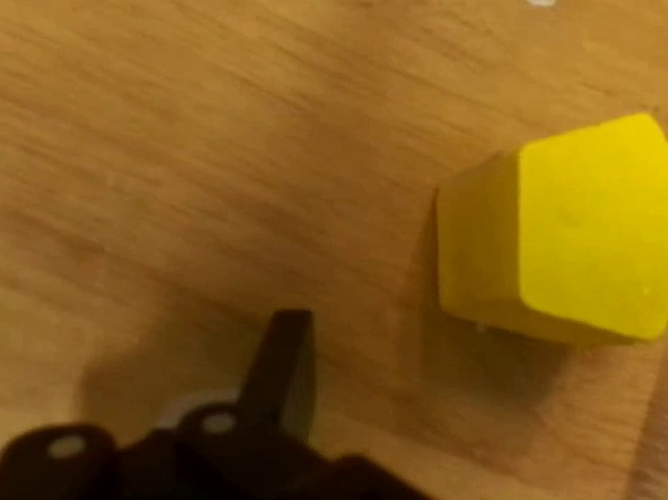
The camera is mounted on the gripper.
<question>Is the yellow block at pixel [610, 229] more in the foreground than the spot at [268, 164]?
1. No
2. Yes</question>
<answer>2</answer>
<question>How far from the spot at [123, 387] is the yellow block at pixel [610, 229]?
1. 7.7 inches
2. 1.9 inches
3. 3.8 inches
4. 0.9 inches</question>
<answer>3</answer>
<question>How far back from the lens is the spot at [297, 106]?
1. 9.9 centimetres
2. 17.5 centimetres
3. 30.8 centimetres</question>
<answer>2</answer>
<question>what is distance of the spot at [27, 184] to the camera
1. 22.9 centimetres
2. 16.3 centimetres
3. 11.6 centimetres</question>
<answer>2</answer>
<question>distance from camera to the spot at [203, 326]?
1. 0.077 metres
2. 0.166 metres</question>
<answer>2</answer>
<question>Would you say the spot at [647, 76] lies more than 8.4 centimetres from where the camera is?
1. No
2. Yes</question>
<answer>2</answer>
